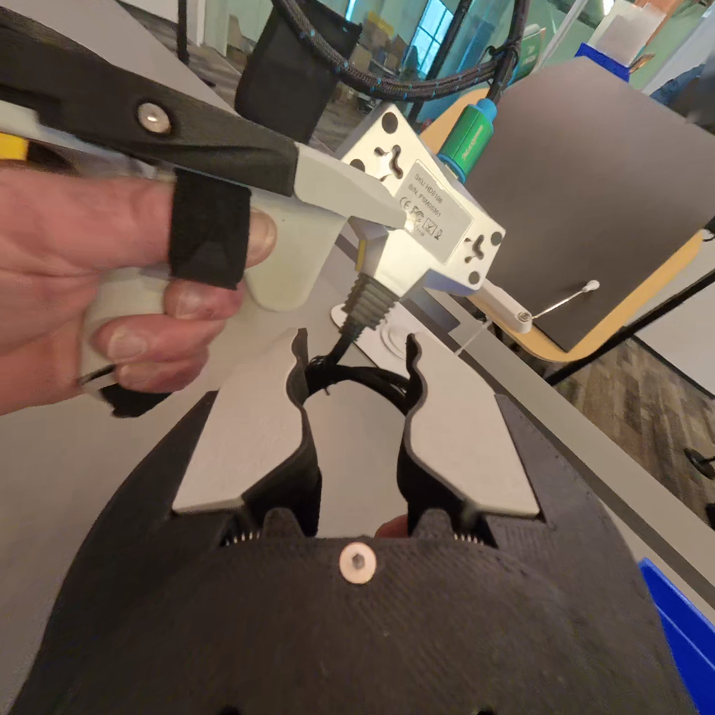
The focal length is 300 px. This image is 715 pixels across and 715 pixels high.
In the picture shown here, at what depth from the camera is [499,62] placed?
0.452 ft

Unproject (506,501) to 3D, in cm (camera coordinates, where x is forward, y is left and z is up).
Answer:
(6.2, -3.1, -3.0)

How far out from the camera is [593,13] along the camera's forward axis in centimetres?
398.4

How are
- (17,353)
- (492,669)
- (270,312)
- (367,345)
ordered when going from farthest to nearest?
(367,345) → (270,312) → (17,353) → (492,669)

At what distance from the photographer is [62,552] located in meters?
0.20

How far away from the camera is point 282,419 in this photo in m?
0.08

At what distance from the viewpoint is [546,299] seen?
1.103ft

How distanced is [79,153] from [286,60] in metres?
1.43

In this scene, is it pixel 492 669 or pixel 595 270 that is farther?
pixel 595 270

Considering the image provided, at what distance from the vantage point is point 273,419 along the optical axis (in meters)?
0.08

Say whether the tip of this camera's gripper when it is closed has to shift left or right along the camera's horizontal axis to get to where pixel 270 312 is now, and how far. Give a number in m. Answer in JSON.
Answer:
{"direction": "left", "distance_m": 0.121}

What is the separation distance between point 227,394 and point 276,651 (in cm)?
6.2

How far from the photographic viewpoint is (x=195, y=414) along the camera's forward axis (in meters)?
0.08

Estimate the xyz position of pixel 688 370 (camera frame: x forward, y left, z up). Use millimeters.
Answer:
(3507, -3868, -150)

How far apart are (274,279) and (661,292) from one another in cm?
470.4

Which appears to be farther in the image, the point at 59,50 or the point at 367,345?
the point at 367,345

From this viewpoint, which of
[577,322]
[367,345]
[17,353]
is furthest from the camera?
[367,345]

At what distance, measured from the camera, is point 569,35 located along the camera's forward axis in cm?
405.7

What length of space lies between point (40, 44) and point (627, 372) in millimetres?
3955

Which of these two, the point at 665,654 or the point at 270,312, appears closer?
the point at 665,654

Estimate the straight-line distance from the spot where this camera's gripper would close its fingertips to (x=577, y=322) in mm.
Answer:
305

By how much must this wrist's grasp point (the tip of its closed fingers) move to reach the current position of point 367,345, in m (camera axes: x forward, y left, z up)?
(0.314, -0.015, 0.008)

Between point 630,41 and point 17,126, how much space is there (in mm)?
1815

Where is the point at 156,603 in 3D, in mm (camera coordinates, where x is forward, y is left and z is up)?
(44, 30, -36)

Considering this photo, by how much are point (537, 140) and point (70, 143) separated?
18.94 inches

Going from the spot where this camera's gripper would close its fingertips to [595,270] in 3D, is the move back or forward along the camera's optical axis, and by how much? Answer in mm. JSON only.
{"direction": "forward", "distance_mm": 192}

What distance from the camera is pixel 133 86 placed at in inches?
2.74
